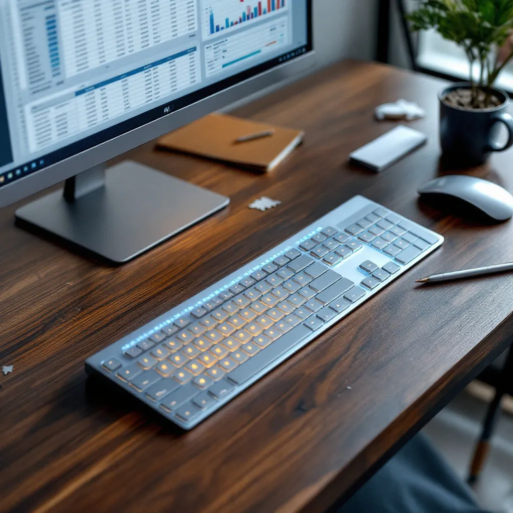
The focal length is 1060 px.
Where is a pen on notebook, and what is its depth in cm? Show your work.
Position in the image: (255, 136)
Edges: (235, 141), (274, 131)
Span in pixels = sqrt((274 - 235)**2 + (141 - 131)**2) = 40 px
Actual span ~ 5.9 cm
Depth = focal length * actual span / span in pixels = 1060 * 5.9 / 40 = 156.3 cm
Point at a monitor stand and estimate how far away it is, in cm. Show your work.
Position in the image: (120, 210)
Edges: (16, 217), (228, 200)
Span in pixels = sqrt((228 - 16)**2 + (217 - 200)**2) = 213 px
Actual span ~ 27.8 cm
Depth = focal length * actual span / span in pixels = 1060 * 27.8 / 213 = 138.3 cm
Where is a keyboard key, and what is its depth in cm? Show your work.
Position in the image: (269, 355)
Edges: (231, 380), (307, 328)
Span in pixels = sqrt((307 - 231)**2 + (380 - 328)**2) = 92 px
Actual span ~ 10.1 cm
Depth = focal length * actual span / span in pixels = 1060 * 10.1 / 92 = 116.4 cm
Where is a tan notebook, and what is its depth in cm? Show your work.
Position in the image: (225, 145)
Edges: (161, 137), (299, 144)
Span in pixels = sqrt((299 - 161)**2 + (144 - 137)**2) = 138 px
Actual span ~ 20.4 cm
Depth = focal length * actual span / span in pixels = 1060 * 20.4 / 138 = 156.7 cm
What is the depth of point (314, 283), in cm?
124.6
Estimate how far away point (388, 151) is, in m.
1.529
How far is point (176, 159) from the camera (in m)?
1.533
